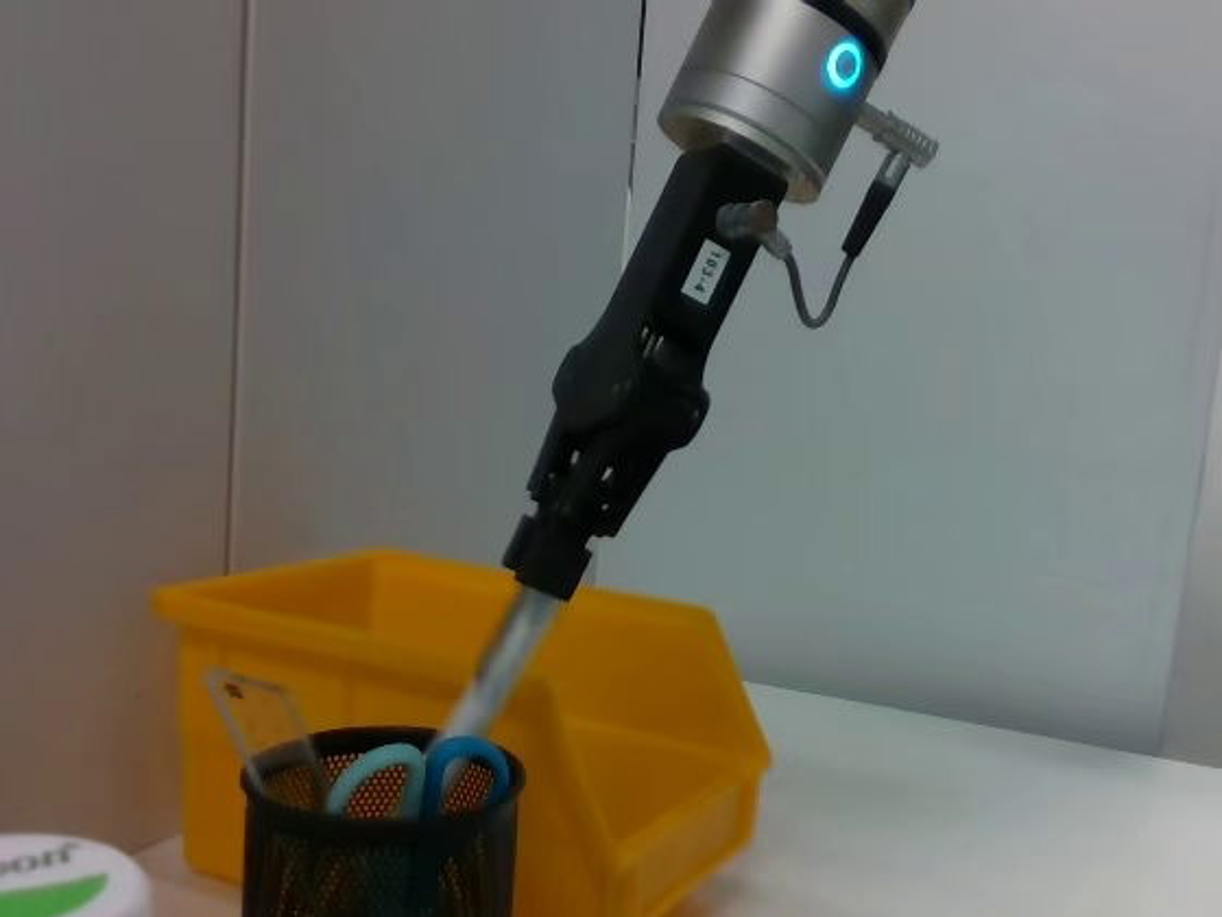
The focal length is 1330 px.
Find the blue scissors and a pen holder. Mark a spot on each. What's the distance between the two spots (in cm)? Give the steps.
Blue scissors: pixel (428, 769), depth ~ 38.5 cm
Pen holder: pixel (376, 915), depth ~ 37.2 cm
Difference in the image plane ~ 4.0 cm
Depth difference = 38.5 - 37.2 = 1.3 cm
Total distance = sqrt(difference in the image plane**2 + depth difference**2) = sqrt(4.0**2 + 1.3**2) = 4.2 cm
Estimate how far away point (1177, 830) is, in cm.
71.0
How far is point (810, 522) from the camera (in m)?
0.938
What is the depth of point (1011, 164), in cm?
85.9
